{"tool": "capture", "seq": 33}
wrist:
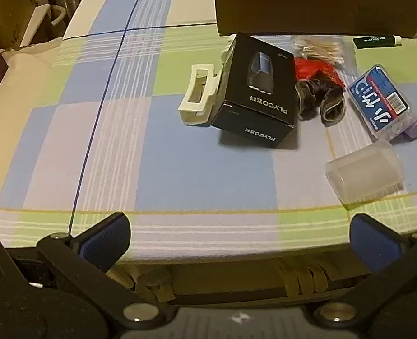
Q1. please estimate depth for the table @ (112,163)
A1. 0.388 m.

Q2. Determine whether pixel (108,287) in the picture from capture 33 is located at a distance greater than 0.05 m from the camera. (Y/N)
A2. Y.

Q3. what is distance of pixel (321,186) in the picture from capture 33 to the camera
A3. 0.341 m.

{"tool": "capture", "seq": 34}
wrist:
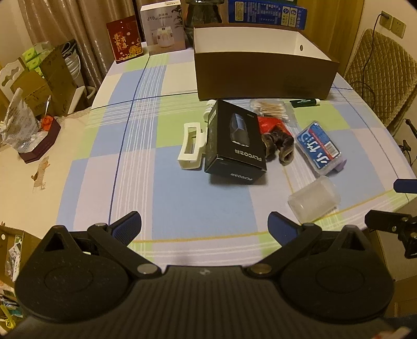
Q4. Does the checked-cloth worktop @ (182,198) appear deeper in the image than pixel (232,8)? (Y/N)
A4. N.

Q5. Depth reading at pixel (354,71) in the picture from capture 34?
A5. 0.743 m.

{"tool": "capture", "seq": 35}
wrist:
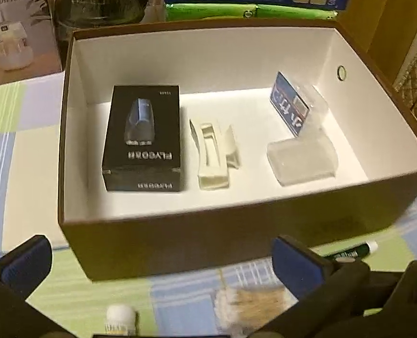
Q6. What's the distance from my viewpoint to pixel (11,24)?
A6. 0.393 m.

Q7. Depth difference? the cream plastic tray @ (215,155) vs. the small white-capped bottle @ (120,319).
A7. 0.121 m.

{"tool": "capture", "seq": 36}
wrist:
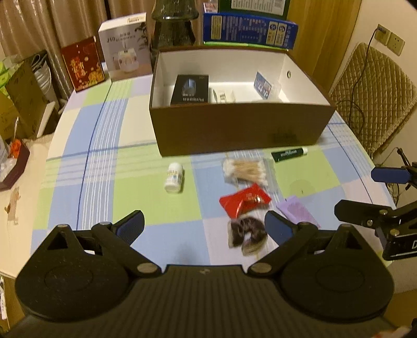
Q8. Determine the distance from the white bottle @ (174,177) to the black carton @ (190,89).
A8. 0.216 m.

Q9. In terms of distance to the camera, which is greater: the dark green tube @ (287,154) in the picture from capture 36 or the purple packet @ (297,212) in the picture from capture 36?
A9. The dark green tube.

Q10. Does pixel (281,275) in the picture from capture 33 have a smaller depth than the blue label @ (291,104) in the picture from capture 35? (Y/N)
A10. N.

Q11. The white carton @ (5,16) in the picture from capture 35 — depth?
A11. 0.380 m.

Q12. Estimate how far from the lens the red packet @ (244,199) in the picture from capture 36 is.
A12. 0.283 m.

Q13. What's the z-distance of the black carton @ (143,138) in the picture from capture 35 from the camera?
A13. 0.367 m.

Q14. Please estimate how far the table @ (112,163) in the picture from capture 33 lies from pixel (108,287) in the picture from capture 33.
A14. 0.328 m.

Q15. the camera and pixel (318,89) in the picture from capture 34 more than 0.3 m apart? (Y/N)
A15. Y.

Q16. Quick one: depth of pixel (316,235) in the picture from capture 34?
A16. 0.079 m.

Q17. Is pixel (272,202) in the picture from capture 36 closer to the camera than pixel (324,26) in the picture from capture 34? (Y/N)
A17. Y.

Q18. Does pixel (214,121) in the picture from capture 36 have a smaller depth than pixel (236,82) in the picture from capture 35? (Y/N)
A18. Y.

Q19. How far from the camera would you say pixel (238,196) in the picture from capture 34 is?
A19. 0.287 m.

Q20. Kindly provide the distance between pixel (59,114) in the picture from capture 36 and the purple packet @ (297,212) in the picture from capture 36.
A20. 1.639 m.

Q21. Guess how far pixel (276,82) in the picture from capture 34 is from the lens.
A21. 0.391 m.

